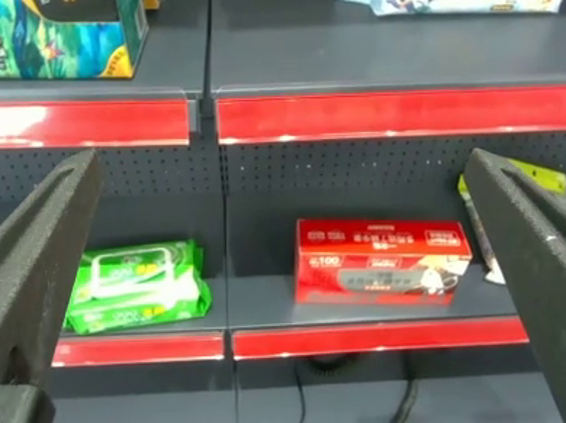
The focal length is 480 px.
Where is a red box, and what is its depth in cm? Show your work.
Pixel: (382, 261)
Endpoints: (295, 261), (469, 261)
Size in pixels = 469 − 295 = 174 px
Actual size ≈ 24.0 cm
Depth = focal length × actual size / size in pixels = 480 × 24.0 / 174 = 66.2 cm
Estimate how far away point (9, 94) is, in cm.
41.6
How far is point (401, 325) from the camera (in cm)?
71.0
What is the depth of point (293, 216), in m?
0.877
